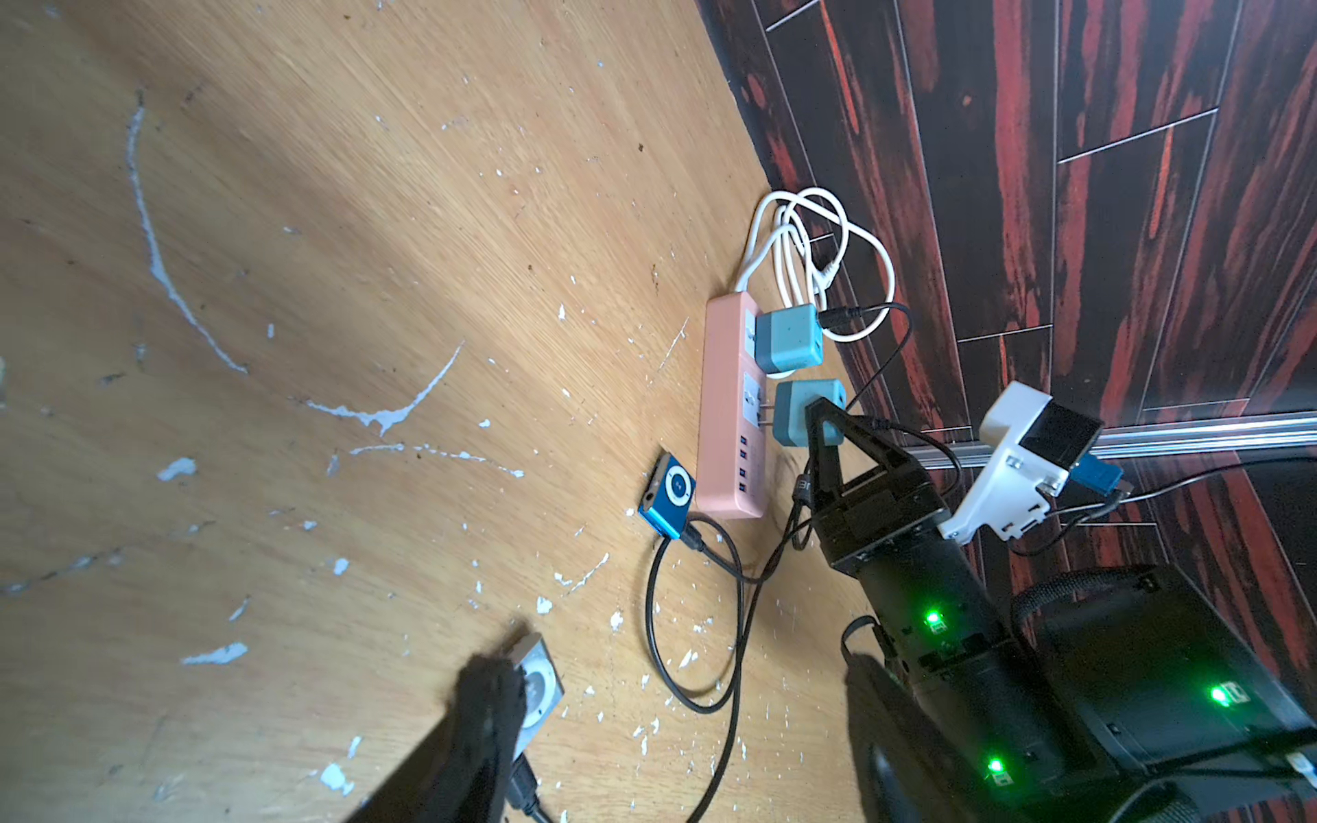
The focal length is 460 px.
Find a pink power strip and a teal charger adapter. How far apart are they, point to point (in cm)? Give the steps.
Pink power strip: at (729, 481), depth ≈ 30.0 cm
Teal charger adapter: at (789, 332), depth ≈ 33.0 cm
Difference in the image plane ≈ 10.6 cm
Depth difference = 33.0 − 30.0 = 3.0 cm
Total distance = √(difference in the image plane² + depth difference²) = √(10.6² + 3.0²) = 11.0 cm
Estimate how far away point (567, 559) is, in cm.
22.0
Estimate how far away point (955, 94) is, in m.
0.430
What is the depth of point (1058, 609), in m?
0.197
